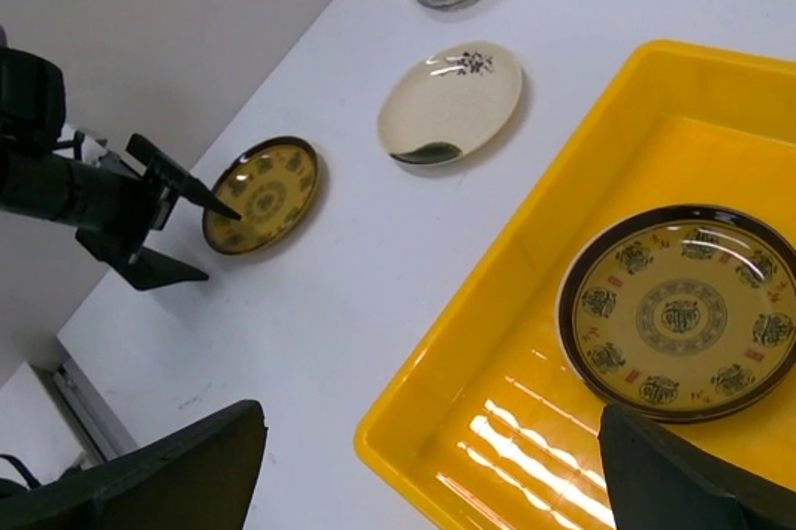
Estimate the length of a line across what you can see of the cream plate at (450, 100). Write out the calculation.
True size ≈ 15.2 cm
Opposite edges: (381, 143), (522, 66)
Apparent size = √((522 − 381)² + (143 − 66)²) = 161 px
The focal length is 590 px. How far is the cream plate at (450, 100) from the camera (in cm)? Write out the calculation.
Distance = focal length × true size ÷ apparent size = 590 × 15.2 ÷ 161 = 55.7 cm
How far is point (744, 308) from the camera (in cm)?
36.7
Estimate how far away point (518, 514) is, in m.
0.39
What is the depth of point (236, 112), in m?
0.73
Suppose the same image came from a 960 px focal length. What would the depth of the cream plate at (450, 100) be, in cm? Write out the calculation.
Distance = focal length × true size ÷ apparent size = 960 × 15.2 ÷ 161 = 90.6 cm
